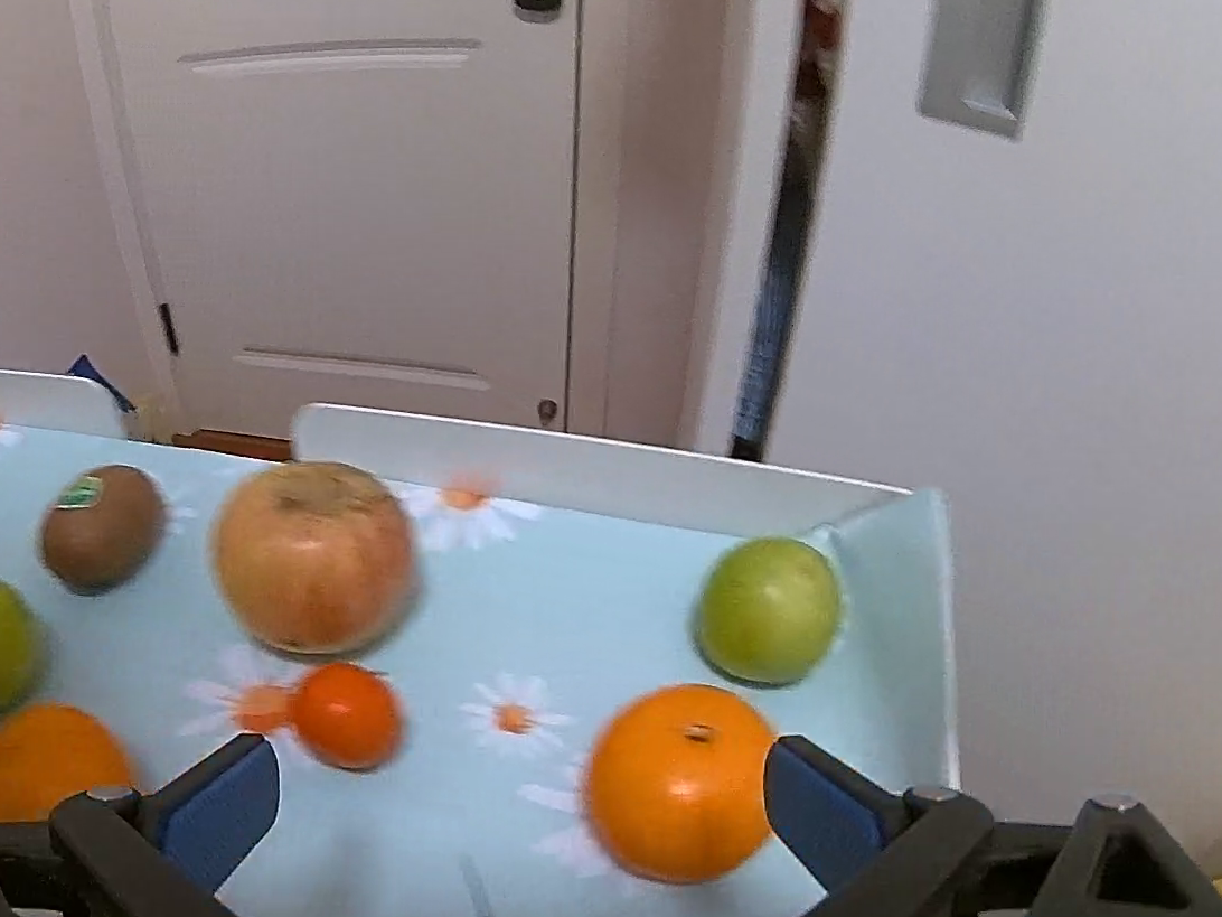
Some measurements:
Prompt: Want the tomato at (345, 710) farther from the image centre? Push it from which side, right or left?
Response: Right.

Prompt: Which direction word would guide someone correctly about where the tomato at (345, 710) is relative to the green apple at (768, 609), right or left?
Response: Left.

